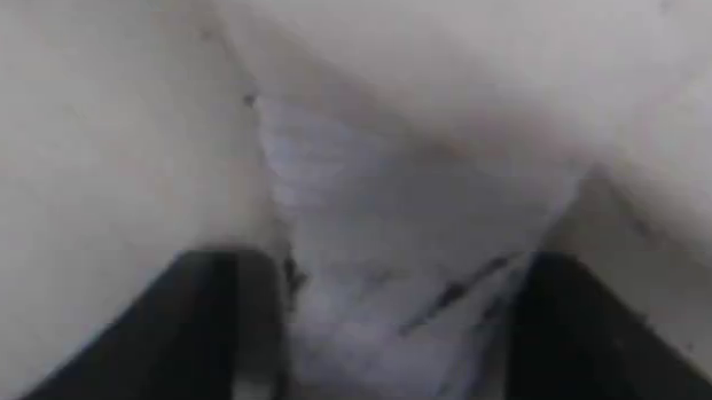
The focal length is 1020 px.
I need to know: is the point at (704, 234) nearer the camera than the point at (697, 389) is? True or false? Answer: false
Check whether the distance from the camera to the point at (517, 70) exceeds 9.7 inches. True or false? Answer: false
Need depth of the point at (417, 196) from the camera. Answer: I'd say 4.5 inches.
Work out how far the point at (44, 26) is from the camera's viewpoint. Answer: Close to 4.4 inches.
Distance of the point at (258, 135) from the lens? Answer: Estimated at 4.5 inches.
